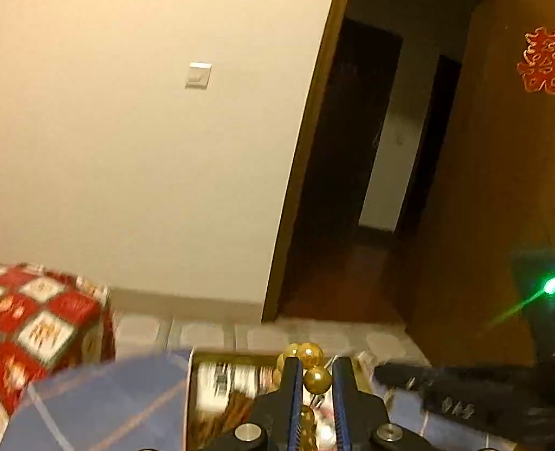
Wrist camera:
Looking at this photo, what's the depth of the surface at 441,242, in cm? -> 150.6
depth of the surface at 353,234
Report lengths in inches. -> 126.2
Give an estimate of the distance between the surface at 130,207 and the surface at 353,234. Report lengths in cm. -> 234.6
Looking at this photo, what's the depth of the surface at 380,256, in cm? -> 282.7
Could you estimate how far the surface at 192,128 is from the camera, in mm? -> 1239
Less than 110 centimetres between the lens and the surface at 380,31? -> no
